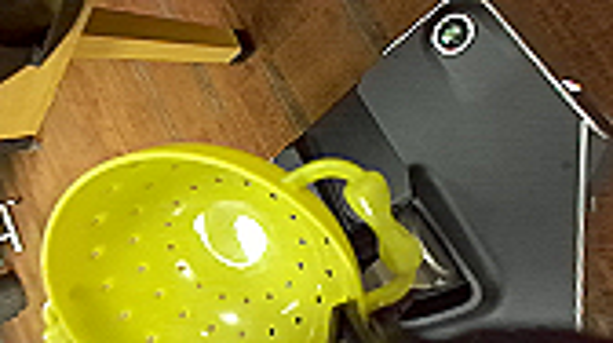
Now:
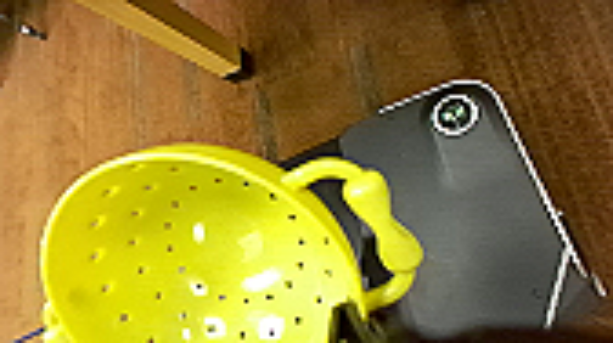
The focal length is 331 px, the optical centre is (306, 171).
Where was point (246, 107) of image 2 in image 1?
[260, 81]
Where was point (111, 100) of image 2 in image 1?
[139, 118]
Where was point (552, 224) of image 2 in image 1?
[564, 102]
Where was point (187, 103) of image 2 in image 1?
[207, 97]
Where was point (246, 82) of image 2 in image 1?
[251, 58]
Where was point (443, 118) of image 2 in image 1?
[443, 41]
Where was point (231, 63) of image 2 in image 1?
[231, 48]
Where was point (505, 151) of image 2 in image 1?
[508, 51]
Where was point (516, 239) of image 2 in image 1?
[537, 125]
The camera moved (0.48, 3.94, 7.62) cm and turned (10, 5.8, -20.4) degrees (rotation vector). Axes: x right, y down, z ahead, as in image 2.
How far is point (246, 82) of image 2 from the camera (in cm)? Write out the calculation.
In image 1: (251, 58)
Lens distortion: small
Corrected for the turn = (251, 58) rotated by (-10, -5.8, 20.4) degrees = (252, 100)
Shift in y = 100 - 82 = 18 px
Pixels from centre = 100 - 171 = -71 px
Depth = (focal length · move down - pixels from centre · move ahead) / shift = (331 · 3.94 - (-71) · 7.62) / 18 = (1304.14 - (-541.02)) / 18 = 1845.16 / 18 = 102.5 cm
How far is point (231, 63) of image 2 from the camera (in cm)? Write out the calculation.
In image 1: (231, 48)
Lens distortion: small
Corrected for the turn = (231, 48) rotated by (-10, -5.8, 20.4) degrees = (237, 84)
Shift in y = 84 - 63 = 21 px
Pixels from centre = 84 - 171 = -87 px
Depth = (focal length · move down - pixels from centre · move ahead) / shift = (331 · 3.94 - (-87) · 7.62) / 21 = (1304.14 - (-662.94)) / 21 = 1967.08 / 21 = 93.7 cm
